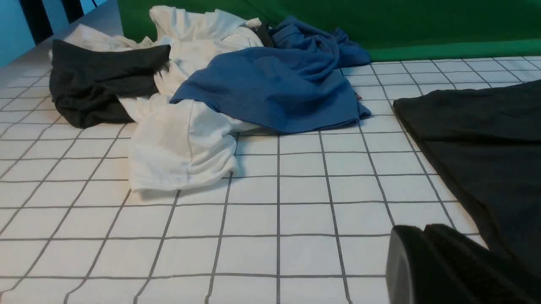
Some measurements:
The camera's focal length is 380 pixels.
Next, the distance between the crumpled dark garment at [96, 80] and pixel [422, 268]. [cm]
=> 48.2
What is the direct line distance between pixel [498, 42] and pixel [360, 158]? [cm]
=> 37.5
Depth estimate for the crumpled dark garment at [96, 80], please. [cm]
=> 48.2
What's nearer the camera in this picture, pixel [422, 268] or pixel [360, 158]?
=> pixel [422, 268]
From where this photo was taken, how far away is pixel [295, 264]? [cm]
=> 28.8
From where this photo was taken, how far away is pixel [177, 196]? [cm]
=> 35.8
